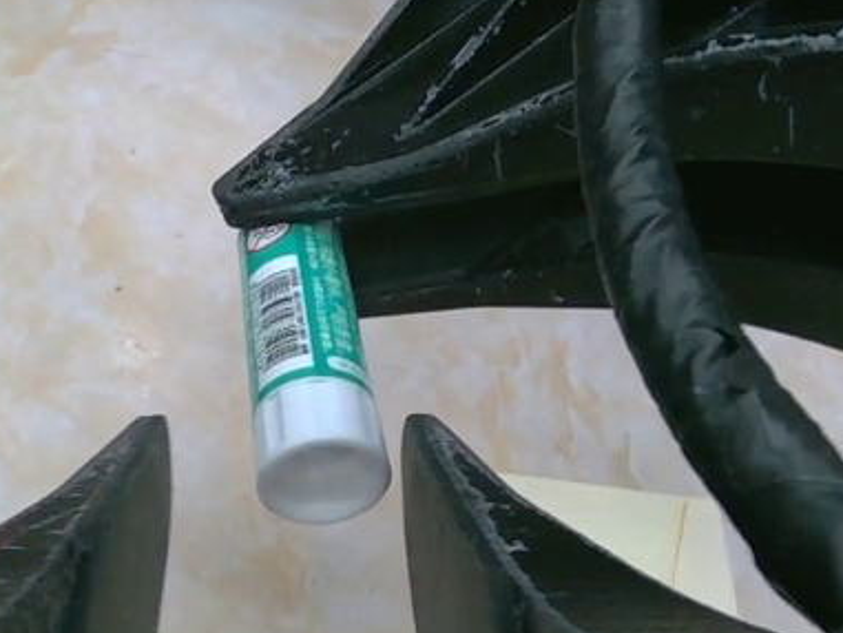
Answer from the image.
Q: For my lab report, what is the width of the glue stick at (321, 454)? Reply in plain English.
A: The width of the glue stick at (321, 454) is 0.7 inches.
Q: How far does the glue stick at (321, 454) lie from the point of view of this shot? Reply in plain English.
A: The camera depth at the glue stick at (321, 454) is 5.3 inches.
